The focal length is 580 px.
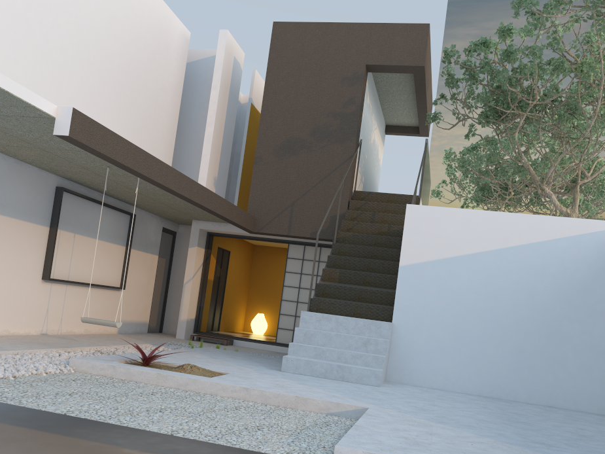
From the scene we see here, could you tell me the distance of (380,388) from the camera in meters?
6.21

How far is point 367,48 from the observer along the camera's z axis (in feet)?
33.3

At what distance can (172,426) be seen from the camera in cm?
360

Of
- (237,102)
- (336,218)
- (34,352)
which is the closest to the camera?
(34,352)

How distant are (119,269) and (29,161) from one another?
276 cm

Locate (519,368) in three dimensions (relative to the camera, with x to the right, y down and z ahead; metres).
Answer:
(2.58, 1.68, 6.71)

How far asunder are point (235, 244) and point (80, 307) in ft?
14.1

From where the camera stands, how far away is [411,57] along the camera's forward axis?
9921 mm

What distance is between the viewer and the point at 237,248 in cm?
1262

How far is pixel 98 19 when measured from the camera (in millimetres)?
8700

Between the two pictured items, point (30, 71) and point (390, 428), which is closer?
point (390, 428)

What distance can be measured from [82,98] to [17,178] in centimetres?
172

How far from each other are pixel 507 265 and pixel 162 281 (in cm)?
678

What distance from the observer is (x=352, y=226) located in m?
9.18

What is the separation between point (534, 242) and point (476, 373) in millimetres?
1729

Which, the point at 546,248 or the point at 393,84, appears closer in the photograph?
the point at 546,248

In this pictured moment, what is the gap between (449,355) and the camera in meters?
6.91

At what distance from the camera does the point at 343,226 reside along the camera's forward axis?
921cm

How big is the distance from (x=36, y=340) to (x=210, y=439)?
4621 millimetres

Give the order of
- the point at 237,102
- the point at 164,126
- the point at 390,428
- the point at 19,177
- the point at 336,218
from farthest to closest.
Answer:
1. the point at 237,102
2. the point at 164,126
3. the point at 336,218
4. the point at 19,177
5. the point at 390,428

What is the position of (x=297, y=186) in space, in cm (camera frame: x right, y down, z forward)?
(-9, -68, 1000)

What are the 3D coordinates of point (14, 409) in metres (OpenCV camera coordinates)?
(-3.18, 2.01, 6.25)

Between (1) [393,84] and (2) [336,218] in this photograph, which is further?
(1) [393,84]
